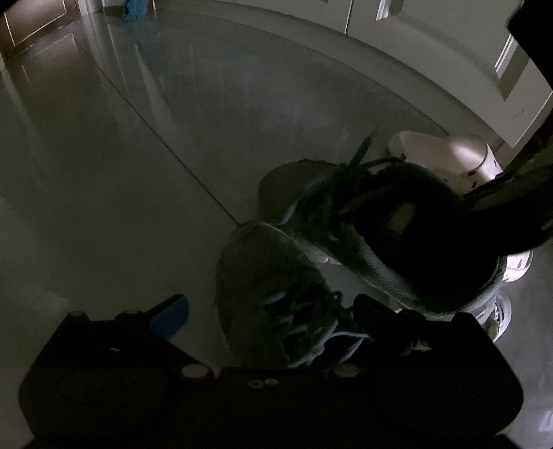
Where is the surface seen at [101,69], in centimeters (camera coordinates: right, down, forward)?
(-48.7, -47.1, 48.3)

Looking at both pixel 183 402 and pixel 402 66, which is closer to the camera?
pixel 183 402

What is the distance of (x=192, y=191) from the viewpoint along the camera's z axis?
295mm

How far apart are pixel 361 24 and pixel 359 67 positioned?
0.114 metres

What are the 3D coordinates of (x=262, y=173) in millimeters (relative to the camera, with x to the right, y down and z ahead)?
(-15, -79, 313)

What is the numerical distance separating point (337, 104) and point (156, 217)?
34.4 cm

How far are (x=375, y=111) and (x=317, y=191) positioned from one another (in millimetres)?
331

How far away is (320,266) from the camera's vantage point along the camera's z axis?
0.259 metres

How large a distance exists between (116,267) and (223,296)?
0.141 m

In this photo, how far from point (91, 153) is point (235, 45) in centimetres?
44.4

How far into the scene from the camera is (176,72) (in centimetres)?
43.9

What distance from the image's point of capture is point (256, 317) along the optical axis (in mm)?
178

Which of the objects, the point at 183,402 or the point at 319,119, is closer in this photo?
the point at 183,402

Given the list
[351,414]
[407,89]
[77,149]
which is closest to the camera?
[351,414]

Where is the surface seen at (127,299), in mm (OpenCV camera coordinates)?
(-153, 65, 230)

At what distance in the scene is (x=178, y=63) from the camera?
0.463m

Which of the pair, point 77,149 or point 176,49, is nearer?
point 77,149

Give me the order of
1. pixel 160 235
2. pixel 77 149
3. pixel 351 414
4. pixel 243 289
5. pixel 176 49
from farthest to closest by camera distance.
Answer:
pixel 176 49 → pixel 77 149 → pixel 160 235 → pixel 243 289 → pixel 351 414

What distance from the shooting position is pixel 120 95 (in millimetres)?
403

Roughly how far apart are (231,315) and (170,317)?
8.8 cm

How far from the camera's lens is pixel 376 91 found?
17.11 inches

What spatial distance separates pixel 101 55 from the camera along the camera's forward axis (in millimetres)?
547

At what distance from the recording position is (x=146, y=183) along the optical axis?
0.298 m
